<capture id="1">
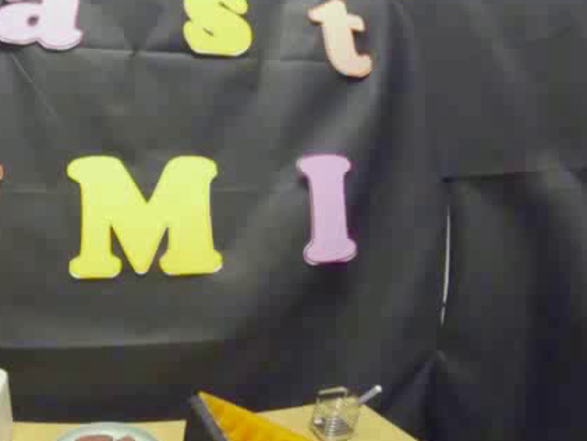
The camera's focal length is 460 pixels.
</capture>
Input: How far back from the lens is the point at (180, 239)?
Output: Around 39.1 in
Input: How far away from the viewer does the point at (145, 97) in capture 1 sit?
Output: Around 38.8 in
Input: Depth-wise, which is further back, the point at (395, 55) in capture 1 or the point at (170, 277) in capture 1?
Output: The point at (395, 55) in capture 1
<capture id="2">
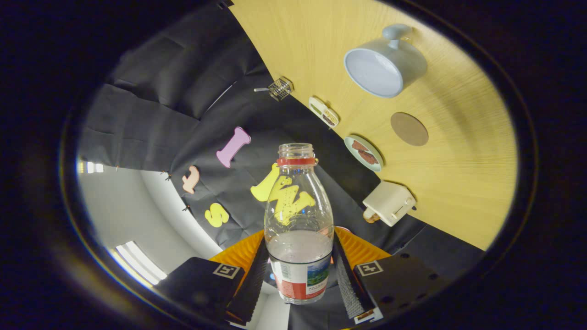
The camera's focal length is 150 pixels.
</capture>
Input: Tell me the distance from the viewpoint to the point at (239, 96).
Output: Around 34.5 in
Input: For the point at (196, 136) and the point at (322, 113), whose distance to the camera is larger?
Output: The point at (196, 136)
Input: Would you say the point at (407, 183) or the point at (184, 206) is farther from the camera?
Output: The point at (184, 206)
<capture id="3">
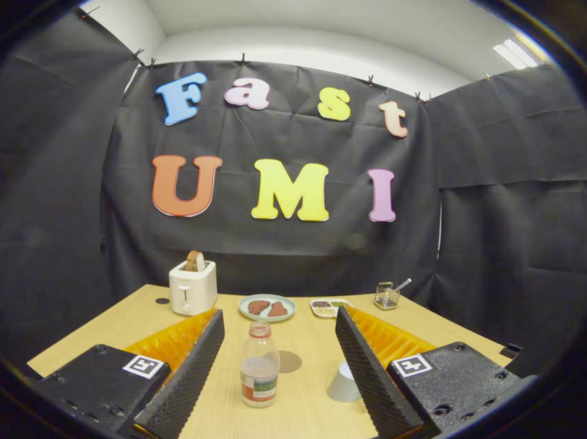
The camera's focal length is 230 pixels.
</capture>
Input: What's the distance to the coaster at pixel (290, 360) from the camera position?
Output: Around 17.0 in
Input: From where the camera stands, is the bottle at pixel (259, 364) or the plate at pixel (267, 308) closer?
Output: The bottle
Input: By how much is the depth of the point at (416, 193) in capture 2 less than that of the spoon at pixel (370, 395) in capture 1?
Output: 17.3 in
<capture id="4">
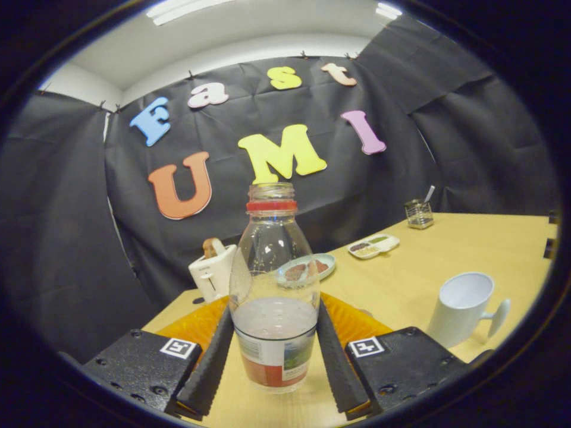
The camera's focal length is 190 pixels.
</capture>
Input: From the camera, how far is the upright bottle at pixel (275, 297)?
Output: Around 3.7 in
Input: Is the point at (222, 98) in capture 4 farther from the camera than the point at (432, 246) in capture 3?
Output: No
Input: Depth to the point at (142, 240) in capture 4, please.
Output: Around 28.5 in
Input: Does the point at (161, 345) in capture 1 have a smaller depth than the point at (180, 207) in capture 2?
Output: Yes
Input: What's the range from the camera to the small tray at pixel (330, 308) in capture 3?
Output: Around 30.0 in
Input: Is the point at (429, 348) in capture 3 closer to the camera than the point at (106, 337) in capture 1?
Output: Yes
